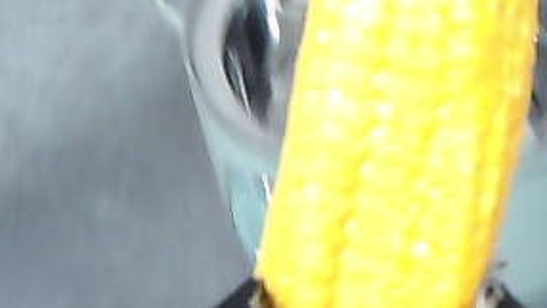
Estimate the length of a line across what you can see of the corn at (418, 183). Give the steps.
Real size ≈ 3.2 cm
Edge pixels: (281, 162), (506, 197)
Size in pixels = √((506 - 281)² + (197 - 162)²) = 228 px
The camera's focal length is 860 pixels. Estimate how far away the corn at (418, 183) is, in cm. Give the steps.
Depth = focal length × real size / size in pixels = 860 × 3.2 / 228 = 12.1 cm
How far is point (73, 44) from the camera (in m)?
0.65
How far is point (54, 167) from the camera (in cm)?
56.4
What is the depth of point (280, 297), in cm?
12.1
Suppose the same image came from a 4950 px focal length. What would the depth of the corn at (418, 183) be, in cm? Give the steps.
Depth = focal length × real size / size in pixels = 4950 × 3.2 / 228 = 69.5 cm
